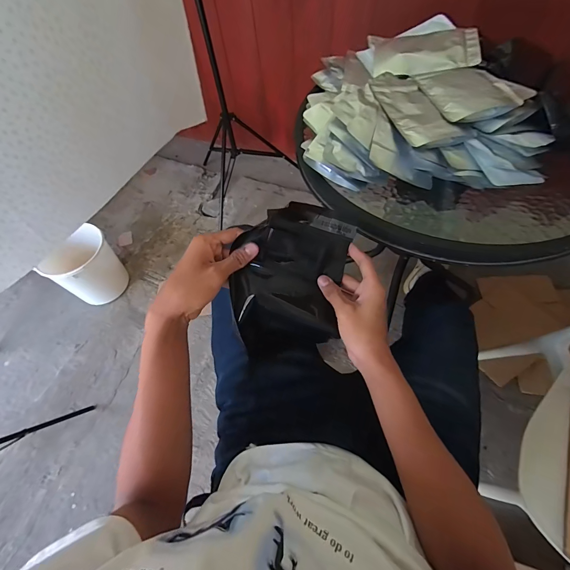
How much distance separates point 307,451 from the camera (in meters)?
0.403

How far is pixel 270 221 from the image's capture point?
36.2cm

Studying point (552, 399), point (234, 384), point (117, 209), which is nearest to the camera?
point (234, 384)

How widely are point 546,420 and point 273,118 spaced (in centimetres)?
142.7

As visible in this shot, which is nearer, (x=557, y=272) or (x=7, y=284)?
(x=7, y=284)

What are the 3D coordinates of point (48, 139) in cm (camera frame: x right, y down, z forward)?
(-57.0, -35.2, 75.3)

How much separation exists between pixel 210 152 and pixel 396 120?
1.257m

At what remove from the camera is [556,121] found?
0.505 metres

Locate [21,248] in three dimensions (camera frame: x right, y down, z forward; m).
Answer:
(-0.656, -0.092, 0.777)

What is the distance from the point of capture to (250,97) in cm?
140.3

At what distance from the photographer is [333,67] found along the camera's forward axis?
683mm

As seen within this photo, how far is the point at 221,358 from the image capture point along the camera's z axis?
0.522 metres

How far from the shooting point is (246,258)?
15.66 inches

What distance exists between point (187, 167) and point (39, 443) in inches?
53.11

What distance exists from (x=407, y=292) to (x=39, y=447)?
4.336ft

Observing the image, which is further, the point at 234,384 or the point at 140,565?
the point at 234,384

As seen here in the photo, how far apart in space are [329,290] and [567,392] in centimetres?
51.7

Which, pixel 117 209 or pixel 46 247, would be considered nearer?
pixel 46 247

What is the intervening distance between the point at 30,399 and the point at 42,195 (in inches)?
27.68

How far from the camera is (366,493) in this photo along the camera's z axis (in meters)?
0.359

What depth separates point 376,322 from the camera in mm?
386

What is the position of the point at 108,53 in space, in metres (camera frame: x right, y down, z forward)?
(-0.449, -0.589, 0.792)

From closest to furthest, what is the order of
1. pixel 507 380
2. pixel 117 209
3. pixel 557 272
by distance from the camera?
1. pixel 507 380
2. pixel 557 272
3. pixel 117 209
